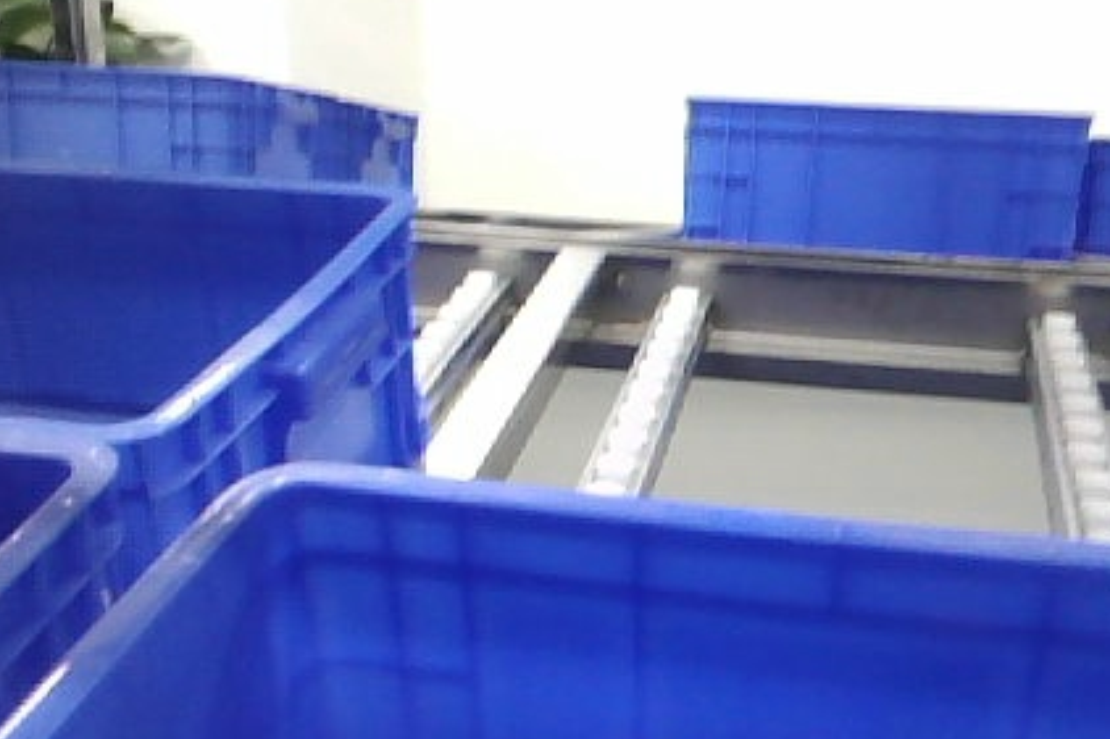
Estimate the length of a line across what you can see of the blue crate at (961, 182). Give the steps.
True size ≈ 42.5 cm
Opposite edges: (688, 171), (1080, 188)
Size in the image = √((1080 - 688)² + (188 - 171)²) = 392 px
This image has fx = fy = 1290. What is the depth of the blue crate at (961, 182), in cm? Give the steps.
Distance = focal length × true size / size in the image = 1290 × 42.5 / 392 = 139.9 cm
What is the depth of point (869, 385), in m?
1.085
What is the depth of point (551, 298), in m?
1.040
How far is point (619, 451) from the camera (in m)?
0.835
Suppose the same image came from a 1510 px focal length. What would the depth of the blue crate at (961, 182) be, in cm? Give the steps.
Distance = focal length × true size / size in the image = 1510 × 42.5 / 392 = 163.7 cm
